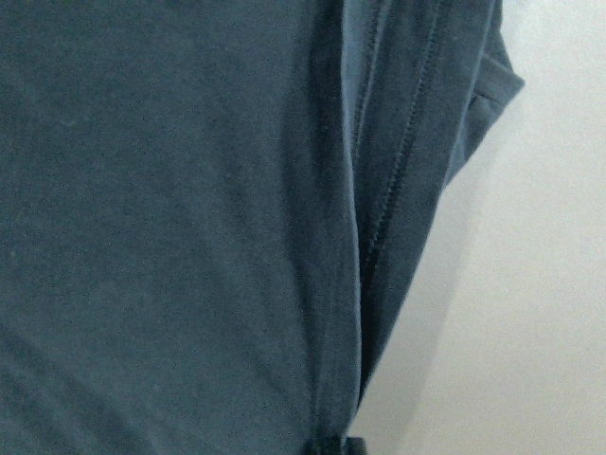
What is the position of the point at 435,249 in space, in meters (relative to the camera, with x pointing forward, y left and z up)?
(0.192, -0.057, -0.010)

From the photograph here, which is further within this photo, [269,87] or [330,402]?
[269,87]

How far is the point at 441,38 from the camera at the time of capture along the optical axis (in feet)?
0.594

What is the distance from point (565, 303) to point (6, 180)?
251mm

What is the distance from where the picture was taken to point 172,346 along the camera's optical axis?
6.76 inches

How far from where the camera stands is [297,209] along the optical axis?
0.177 metres

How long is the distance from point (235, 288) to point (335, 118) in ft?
0.261

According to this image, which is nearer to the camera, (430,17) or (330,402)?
(330,402)

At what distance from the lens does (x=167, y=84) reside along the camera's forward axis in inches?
7.14

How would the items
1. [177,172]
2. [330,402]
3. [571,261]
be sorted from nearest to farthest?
[330,402], [177,172], [571,261]

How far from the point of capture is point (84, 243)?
6.91 inches

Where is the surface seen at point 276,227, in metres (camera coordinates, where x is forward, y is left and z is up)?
(0.177, 0.011, 0.000)

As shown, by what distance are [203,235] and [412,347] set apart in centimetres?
10.1

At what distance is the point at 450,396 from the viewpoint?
19.3 cm

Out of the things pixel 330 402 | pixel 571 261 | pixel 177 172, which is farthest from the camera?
pixel 571 261

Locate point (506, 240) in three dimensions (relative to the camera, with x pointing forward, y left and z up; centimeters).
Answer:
(20.0, -9.2, -0.6)

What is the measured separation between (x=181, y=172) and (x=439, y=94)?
111 mm

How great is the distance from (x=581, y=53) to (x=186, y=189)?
198mm

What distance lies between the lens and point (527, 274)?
202 mm

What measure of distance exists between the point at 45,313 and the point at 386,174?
14.4 centimetres

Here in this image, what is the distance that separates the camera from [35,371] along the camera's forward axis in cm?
16.9

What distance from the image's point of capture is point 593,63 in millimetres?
213

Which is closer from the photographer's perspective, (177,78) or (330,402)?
(330,402)
